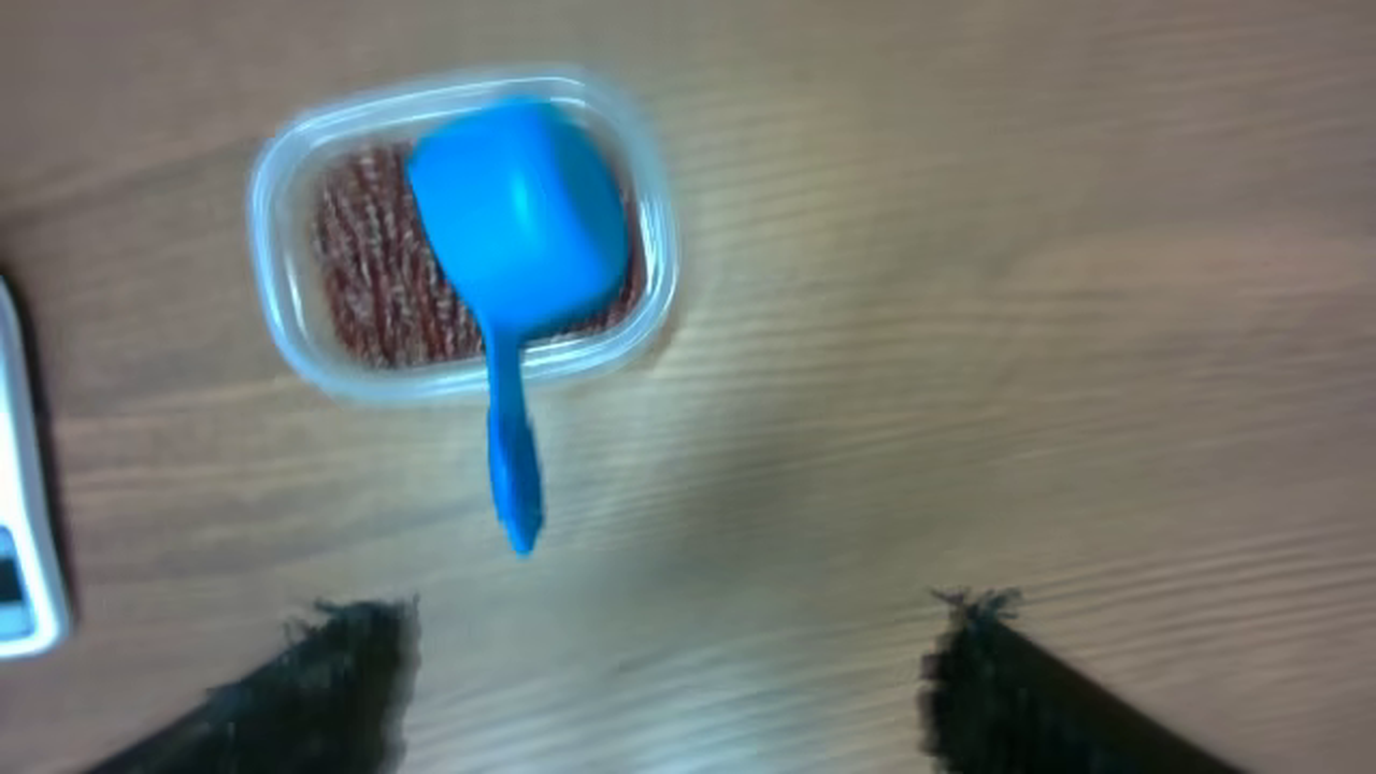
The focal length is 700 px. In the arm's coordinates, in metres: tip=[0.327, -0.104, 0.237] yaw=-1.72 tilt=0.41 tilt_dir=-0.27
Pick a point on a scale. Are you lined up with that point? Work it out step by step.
Scale: pixel (35, 600)
Where the gripper would land: (658, 445)
Gap right in the picture ~ -0.286 m
Gap up in the picture ~ -0.069 m
Picture right, in the arm's axes = (cos(yaw), sin(yaw)) = (cos(-1.72), sin(-1.72)) = (-0.149, -0.989)
Picture up, in the arm's axes = (-sin(yaw), cos(yaw)) = (0.989, -0.149)
Move = gap right * picture right + gap up * picture up = -0.286 * (-0.149, -0.989) + (-0.069) * (0.989, -0.149) = (-0.026, 0.293) m
Goal = tip + move = (0.327, -0.104) + (-0.026, 0.293) = (0.301, 0.189) m
Distance to move = sqrt((-0.026)**2 + 0.293**2) = 0.294 m
Lined up (within 0.02 m)? 0.294 >= 0.02, so no
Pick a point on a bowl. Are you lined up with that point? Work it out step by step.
Bowl: pixel (394, 115)
Where the gripper would land: (658, 445)
Gap right in the picture ~ -0.103 m
Gap up in the picture ~ 0.136 m
Picture right, in the arm's axes = (cos(yaw), sin(yaw)) = (cos(-1.72), sin(-1.72)) = (-0.149, -0.989)
Picture up, in the arm's axes = (-sin(yaw), cos(yaw)) = (0.989, -0.149)
Move = gap right * picture right + gap up * picture up = -0.103 * (-0.149, -0.989) + 0.136 * (0.989, -0.149) = (0.150, 0.082) m
Goal = tip + move = (0.327, -0.104) + (0.150, 0.082) = (0.477, -0.022) m
Distance to move = sqrt(0.150**2 + 0.082**2) = 0.171 m
Lined up (within 0.02 m)? 0.171 >= 0.02, so no
